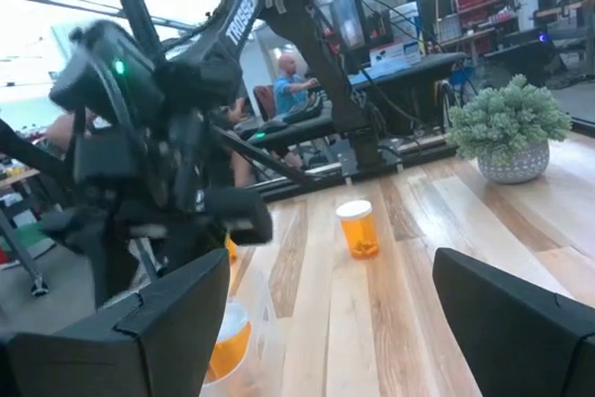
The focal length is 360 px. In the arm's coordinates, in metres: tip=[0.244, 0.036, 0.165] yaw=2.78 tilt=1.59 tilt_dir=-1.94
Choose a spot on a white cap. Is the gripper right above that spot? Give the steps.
White cap: at (353, 210)
Going straight down, the gripper lands: below the image
Gap right in the image: about 0.027 m
Gap up in the image: about 0.328 m
Image right, in the arm's axes = (cos(yaw), sin(yaw)) = (cos(2.78), sin(2.78)) = (-0.935, 0.354)
Image up, in the arm's axes = (-sin(yaw), cos(yaw)) = (-0.354, -0.935)
Move = gap right * image right + gap up * image up = 0.027 * (-0.935, 0.354) + 0.328 * (-0.354, -0.935) = (-0.141, -0.297) m
Goal = tip + move = (0.244, 0.036) + (-0.141, -0.297) = (0.103, -0.261) m
Distance to move = sqrt((-0.141)^2 + (-0.297)^2) = 0.329 m
Lined up (within 0.02 m)? 0.329 >= 0.02, so no
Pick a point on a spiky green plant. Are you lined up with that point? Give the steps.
Spiky green plant: at (514, 116)
Going straight down, the gripper lands: below the image
Gap right in the image: about 0.254 m
Gap up in the image: about 0.366 m
Image right, in the arm's axes = (cos(yaw), sin(yaw)) = (cos(2.78), sin(2.78)) = (-0.935, 0.354)
Image up, in the arm's axes = (-sin(yaw), cos(yaw)) = (-0.354, -0.935)
Move = gap right * image right + gap up * image up = 0.254 * (-0.935, 0.354) + 0.366 * (-0.354, -0.935) = (-0.367, -0.252) m
Goal = tip + move = (0.244, 0.036) + (-0.367, -0.252) = (-0.123, -0.216) m
Distance to move = sqrt((-0.367)^2 + (-0.252)^2) = 0.445 m
Lined up (within 0.02 m)? 0.445 >= 0.02, so no
